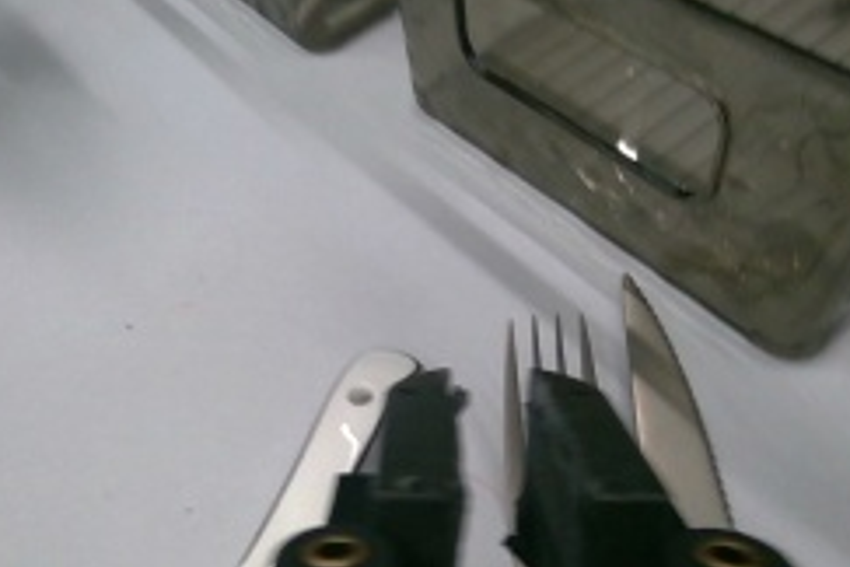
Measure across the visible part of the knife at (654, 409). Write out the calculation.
True size ≈ 1.4 cm
Edge pixels: (633, 416), (689, 398)
Apparent size = √((689 - 633)² + (416 - 398)²) = 59 px
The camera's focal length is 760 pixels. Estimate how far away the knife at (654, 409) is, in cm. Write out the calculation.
Depth = focal length · true size / apparent size = 760 · 1.4 / 59 = 18.0 cm
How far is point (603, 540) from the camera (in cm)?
7.0
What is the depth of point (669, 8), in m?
0.144
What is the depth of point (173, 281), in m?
0.225
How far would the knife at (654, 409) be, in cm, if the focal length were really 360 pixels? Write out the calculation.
Depth = focal length · true size / apparent size = 360 · 1.4 / 59 = 8.5 cm
